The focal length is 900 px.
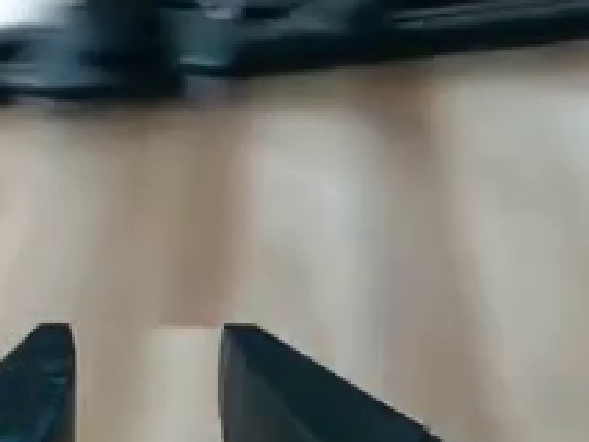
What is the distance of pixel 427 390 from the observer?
36.3 cm

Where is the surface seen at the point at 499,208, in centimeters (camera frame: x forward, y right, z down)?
(43.9, 8.9, -0.6)

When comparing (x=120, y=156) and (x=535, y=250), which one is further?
(x=120, y=156)

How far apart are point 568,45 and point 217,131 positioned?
194 mm

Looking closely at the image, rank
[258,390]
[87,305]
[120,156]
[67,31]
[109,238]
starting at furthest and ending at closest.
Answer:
[67,31]
[120,156]
[109,238]
[87,305]
[258,390]

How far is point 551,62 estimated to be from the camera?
523mm

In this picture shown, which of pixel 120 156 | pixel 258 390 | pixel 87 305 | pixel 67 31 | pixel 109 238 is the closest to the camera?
pixel 258 390

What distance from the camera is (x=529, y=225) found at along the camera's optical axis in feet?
1.408

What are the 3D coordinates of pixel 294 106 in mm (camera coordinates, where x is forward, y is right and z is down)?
(521, -2, -65)

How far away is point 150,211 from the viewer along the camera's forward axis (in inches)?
18.26

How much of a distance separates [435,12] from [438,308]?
0.709 ft

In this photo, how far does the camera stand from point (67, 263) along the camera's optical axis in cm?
43.7

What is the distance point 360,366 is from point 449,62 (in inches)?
8.91

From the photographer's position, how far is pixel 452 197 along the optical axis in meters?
0.449

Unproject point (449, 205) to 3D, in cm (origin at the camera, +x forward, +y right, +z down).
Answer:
(44.4, 6.8, -0.7)

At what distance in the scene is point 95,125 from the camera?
52.9cm

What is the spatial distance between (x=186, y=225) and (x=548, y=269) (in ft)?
0.536

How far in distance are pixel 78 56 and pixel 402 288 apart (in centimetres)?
26.5

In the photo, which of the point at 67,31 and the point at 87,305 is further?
the point at 67,31

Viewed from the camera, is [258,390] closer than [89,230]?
Yes

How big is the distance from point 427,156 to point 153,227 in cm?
14.1

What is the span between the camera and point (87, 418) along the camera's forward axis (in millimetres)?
363

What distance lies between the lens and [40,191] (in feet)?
1.594
